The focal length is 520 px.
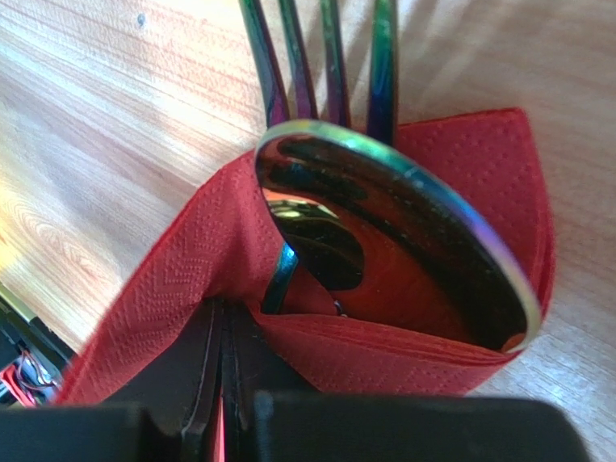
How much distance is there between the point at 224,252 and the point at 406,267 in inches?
1.55

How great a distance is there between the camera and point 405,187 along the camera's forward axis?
76 mm

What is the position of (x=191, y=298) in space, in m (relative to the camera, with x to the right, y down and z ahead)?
(-0.025, 0.015, 0.110)

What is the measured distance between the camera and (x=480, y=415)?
35mm

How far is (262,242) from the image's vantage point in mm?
107

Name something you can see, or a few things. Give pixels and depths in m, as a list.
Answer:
- spoon [392, 233]: 0.086 m

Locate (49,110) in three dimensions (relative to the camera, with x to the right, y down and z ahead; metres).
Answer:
(-0.079, -0.037, 0.150)

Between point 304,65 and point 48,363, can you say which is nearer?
point 304,65

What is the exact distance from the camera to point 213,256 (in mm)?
108

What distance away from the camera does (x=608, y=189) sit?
0.222 feet

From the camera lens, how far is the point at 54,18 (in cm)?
11.9

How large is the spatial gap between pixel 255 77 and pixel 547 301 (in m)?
0.058

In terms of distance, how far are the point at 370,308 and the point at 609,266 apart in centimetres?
3.8

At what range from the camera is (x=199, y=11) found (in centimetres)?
8.9

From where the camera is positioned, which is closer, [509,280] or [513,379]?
[509,280]

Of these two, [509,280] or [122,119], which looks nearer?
[509,280]

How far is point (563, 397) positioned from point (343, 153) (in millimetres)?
55

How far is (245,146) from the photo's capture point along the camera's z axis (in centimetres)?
10.4
